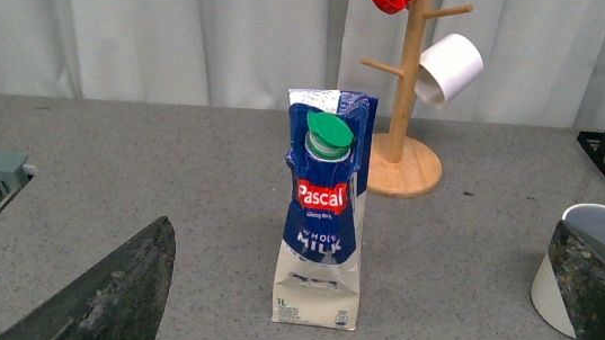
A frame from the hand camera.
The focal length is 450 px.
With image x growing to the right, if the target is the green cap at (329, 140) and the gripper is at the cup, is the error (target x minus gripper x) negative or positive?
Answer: negative
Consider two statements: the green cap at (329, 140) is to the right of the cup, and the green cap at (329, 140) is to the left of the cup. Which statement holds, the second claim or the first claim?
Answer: the second claim
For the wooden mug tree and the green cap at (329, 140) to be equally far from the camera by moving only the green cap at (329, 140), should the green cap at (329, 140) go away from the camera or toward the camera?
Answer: away from the camera
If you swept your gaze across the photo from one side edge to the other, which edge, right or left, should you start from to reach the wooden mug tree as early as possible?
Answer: right
